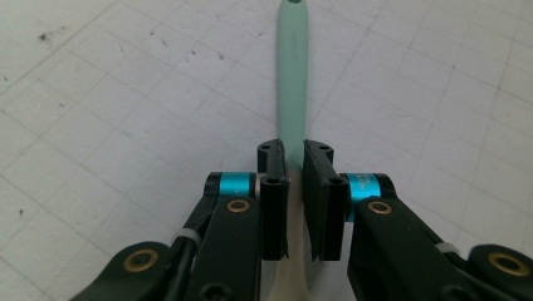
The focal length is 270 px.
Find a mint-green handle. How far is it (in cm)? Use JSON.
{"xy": [293, 34], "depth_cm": 14.2}
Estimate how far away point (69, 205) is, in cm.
10.4
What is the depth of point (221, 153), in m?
0.116
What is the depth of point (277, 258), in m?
0.078
